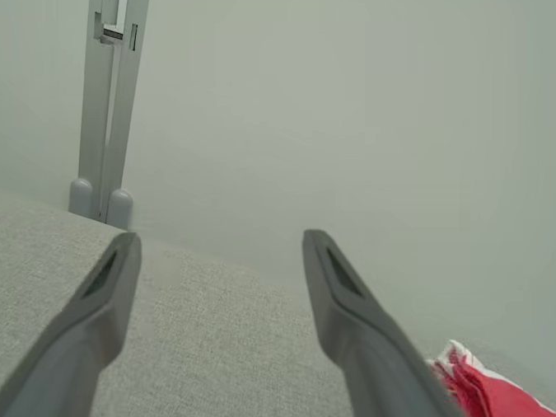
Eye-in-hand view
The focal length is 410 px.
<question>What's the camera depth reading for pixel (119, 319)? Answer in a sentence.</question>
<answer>From the viewpoint of this photo, pixel (119, 319) is 8.2 cm away.</answer>
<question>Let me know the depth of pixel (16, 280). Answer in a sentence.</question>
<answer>Pixel (16, 280) sits 26.6 cm from the camera.</answer>
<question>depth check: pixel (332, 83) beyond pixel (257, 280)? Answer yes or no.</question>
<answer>yes</answer>
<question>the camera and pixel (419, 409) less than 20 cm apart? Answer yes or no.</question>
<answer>yes</answer>
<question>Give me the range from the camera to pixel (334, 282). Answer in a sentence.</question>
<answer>Looking through the camera, pixel (334, 282) is about 9.5 cm away.</answer>
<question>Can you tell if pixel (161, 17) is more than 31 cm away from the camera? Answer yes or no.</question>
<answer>yes</answer>
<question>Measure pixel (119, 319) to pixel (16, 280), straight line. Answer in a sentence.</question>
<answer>Taking depth into account, pixel (119, 319) and pixel (16, 280) are 24.1 cm apart.</answer>
